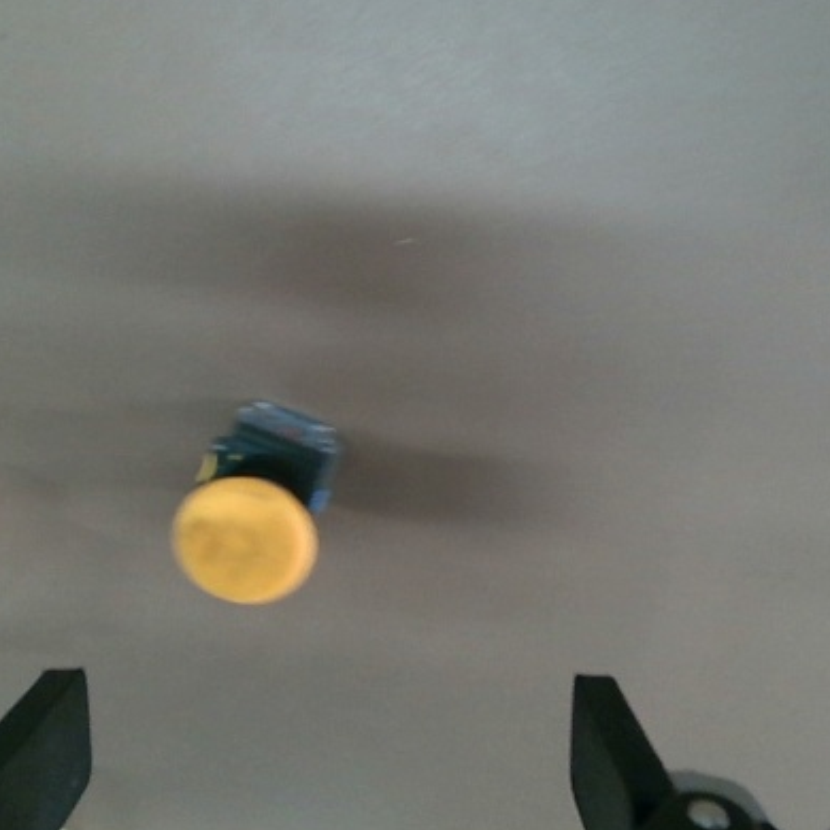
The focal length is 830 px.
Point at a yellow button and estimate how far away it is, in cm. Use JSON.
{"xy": [243, 533], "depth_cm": 23.1}
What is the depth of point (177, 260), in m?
0.29
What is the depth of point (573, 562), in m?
0.32
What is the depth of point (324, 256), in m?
0.29
